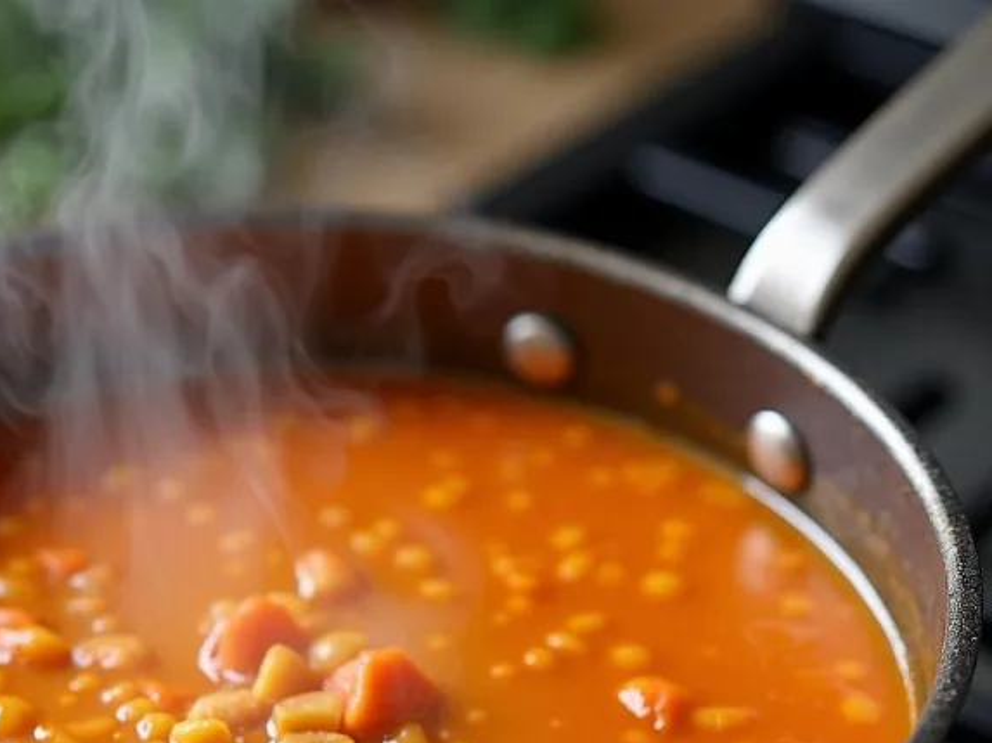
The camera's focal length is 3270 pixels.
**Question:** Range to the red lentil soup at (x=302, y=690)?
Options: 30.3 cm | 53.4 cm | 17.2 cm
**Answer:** 53.4 cm

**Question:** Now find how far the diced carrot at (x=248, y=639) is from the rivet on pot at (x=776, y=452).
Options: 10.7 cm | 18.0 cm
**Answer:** 10.7 cm

